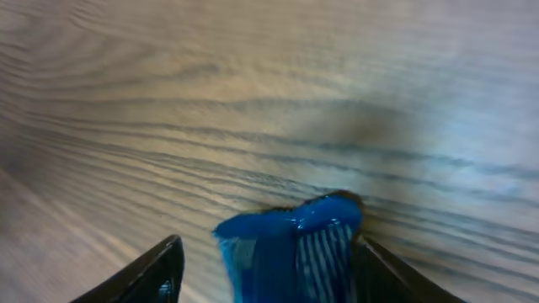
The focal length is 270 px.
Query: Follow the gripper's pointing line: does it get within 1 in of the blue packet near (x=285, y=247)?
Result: yes
